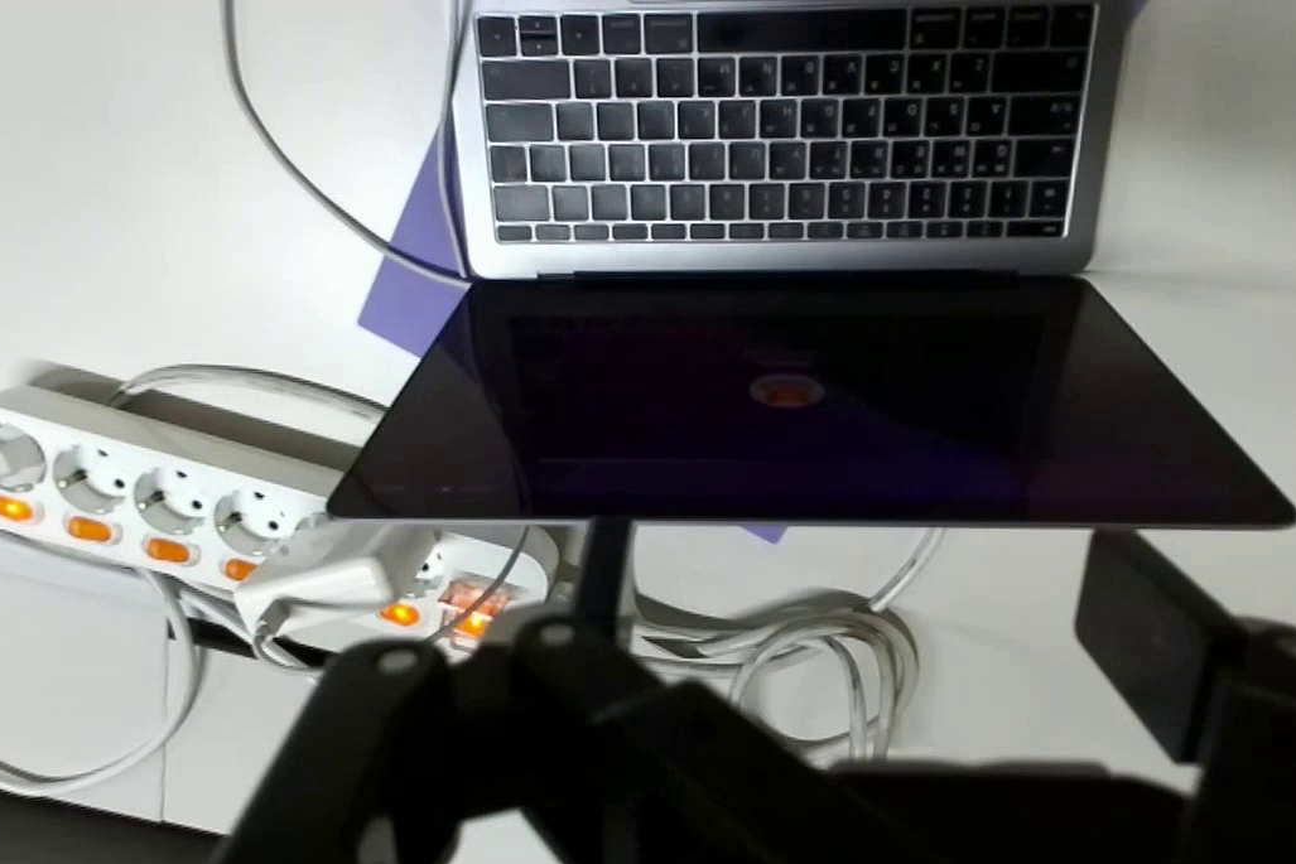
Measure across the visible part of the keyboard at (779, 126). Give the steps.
True size ≈ 27.4 cm
Edges: (485, 132), (1078, 120)
Apparent size = √((1078 − 485)² + (132 − 120)²) = 593 px
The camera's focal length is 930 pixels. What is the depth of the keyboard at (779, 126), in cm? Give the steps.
Distance = focal length × true size / apparent size = 930 × 27.4 / 593 = 43.0 cm
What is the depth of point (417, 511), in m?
0.293
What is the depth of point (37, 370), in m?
0.507
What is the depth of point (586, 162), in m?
0.440
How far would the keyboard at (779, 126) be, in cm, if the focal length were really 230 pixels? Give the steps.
Distance = focal length × true size / apparent size = 230 × 27.4 / 593 = 10.6 cm
